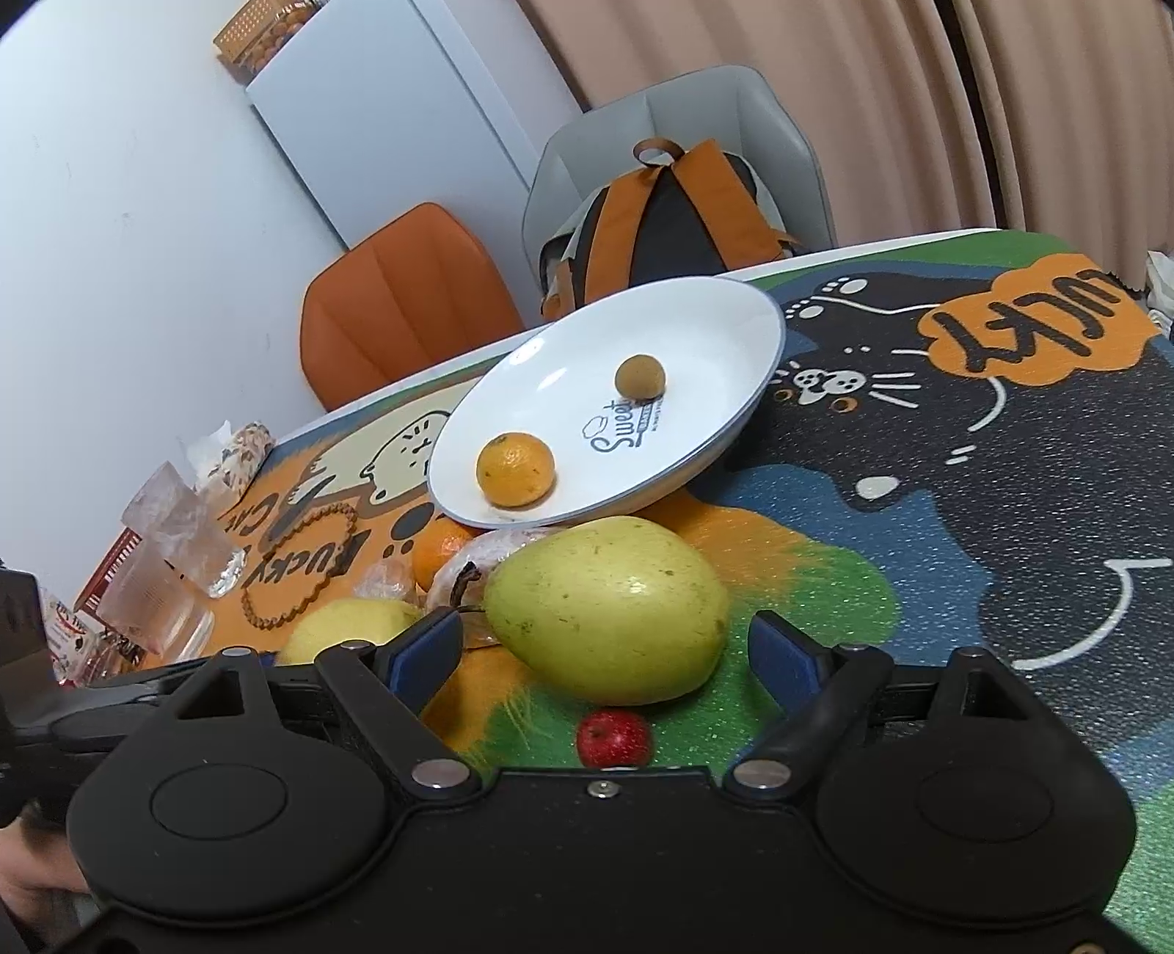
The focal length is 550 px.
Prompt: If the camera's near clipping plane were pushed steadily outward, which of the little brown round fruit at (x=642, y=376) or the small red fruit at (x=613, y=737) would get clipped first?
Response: The small red fruit

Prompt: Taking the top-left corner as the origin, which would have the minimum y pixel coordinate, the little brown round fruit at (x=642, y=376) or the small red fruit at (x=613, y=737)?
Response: The little brown round fruit

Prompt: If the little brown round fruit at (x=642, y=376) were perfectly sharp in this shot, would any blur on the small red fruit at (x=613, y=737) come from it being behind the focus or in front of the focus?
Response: In front of the focus

